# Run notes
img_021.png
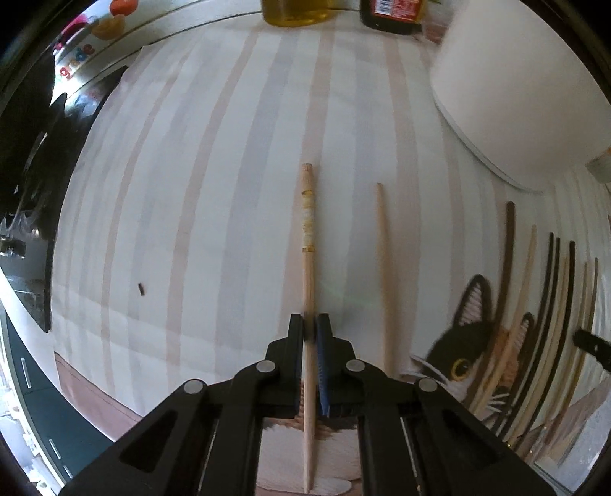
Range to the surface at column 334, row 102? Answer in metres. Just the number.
0.134
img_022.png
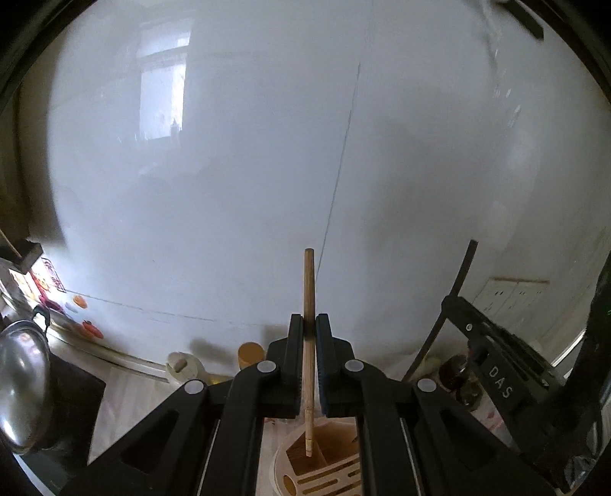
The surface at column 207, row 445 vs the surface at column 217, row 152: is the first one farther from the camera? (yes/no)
no
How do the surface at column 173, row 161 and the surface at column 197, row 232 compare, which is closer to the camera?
surface at column 173, row 161
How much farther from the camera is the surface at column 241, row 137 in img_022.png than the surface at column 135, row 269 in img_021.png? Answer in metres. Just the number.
0.033
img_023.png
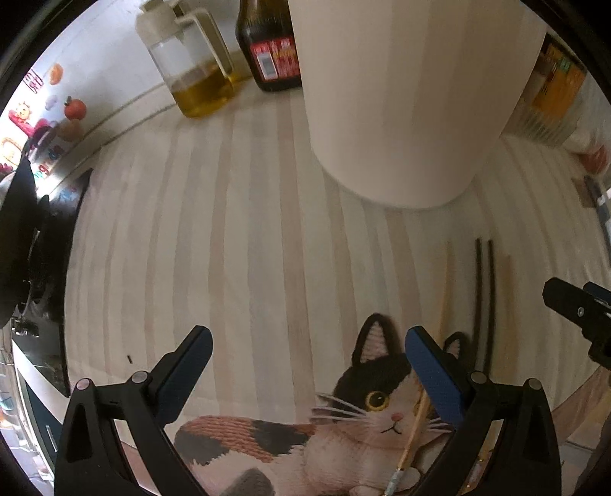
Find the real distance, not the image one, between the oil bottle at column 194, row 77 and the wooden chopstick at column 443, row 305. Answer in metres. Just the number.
0.341
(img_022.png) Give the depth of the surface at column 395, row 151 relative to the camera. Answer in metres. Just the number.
0.173
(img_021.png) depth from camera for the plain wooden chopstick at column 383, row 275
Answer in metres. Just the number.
0.120
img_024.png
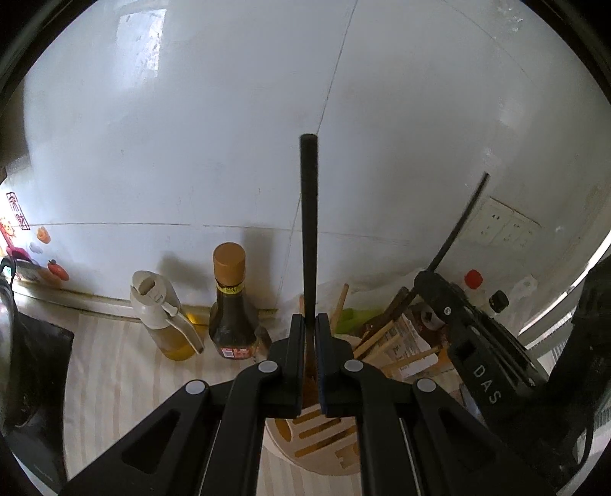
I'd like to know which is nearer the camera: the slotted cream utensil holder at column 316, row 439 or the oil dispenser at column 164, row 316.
slotted cream utensil holder
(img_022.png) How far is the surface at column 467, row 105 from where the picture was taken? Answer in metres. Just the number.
0.139
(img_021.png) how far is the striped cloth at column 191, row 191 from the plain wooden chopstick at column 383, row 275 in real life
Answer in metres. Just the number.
0.128
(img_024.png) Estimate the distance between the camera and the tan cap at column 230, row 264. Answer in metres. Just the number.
0.214
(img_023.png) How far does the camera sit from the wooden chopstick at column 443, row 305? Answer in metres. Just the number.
0.154
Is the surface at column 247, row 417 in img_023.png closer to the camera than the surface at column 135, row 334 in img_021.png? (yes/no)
no
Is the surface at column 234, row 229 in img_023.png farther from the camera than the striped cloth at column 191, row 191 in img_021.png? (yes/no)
yes
